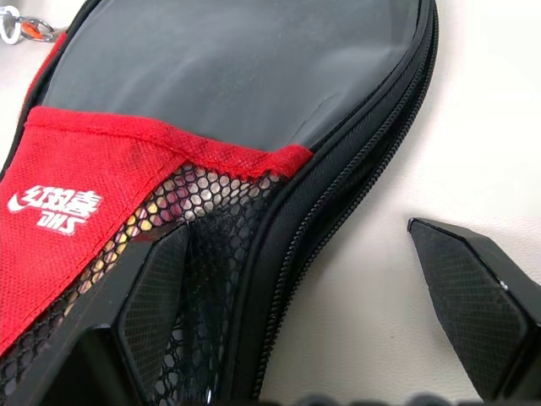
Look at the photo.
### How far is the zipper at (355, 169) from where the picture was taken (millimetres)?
98 millimetres

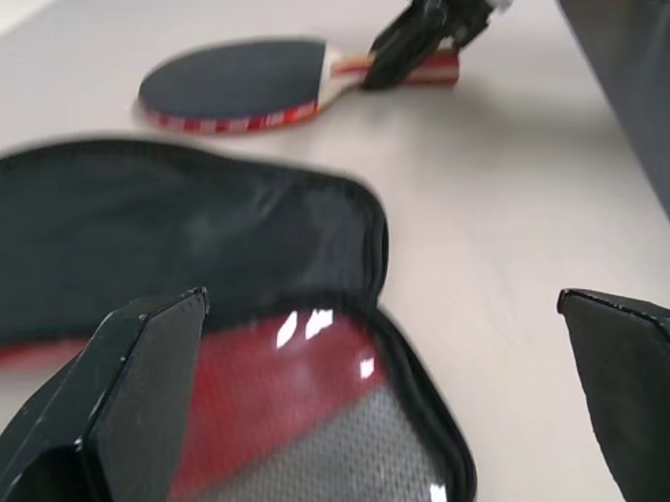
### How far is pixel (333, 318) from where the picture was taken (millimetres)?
231 millimetres

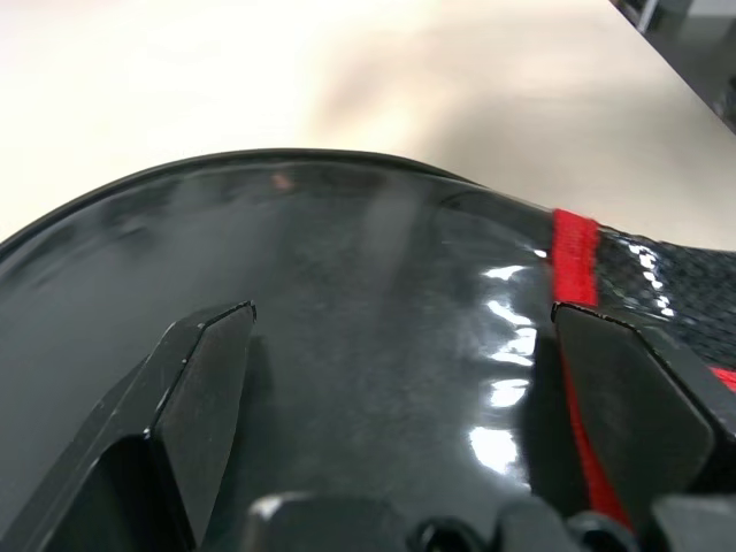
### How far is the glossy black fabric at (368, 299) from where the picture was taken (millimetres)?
119 millimetres

